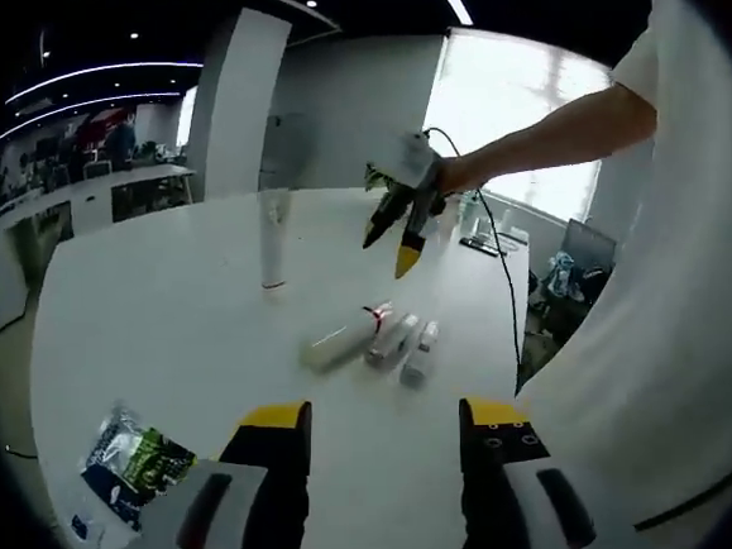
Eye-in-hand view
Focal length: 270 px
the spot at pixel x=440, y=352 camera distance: 0.386 m
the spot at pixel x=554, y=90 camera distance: 1.531 m
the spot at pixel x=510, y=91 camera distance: 1.761 m
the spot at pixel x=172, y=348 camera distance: 0.284 m
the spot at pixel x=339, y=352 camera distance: 0.336 m
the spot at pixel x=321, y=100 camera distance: 2.714 m
